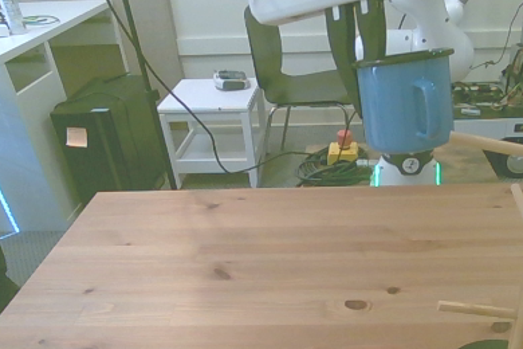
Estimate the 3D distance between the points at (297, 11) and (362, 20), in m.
0.064
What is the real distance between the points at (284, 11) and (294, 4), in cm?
1.2
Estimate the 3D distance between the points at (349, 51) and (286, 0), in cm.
7.6
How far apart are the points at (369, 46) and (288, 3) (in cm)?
8.7
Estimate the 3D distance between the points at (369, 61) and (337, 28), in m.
0.042
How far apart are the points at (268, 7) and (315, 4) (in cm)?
4.9
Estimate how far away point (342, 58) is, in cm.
47.8
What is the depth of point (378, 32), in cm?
47.4
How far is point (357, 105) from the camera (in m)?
0.483
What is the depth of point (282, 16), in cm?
49.0
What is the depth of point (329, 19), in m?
0.475
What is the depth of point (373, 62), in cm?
47.3
